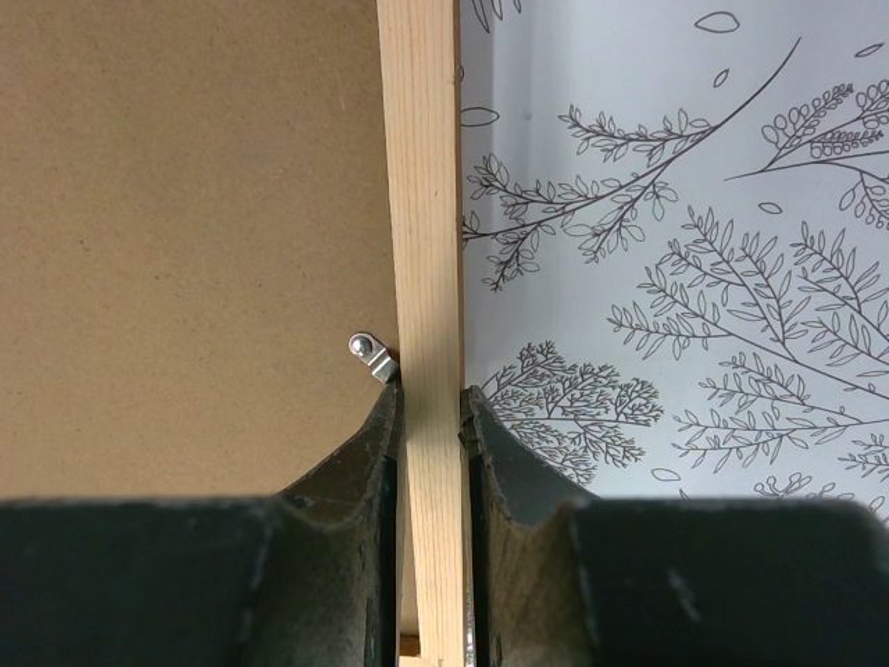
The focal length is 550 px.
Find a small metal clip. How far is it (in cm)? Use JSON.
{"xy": [366, 346], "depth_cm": 15.1}
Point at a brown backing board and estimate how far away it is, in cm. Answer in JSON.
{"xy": [196, 242], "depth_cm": 14.3}
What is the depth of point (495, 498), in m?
0.077
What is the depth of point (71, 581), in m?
0.031
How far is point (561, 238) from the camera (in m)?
0.141
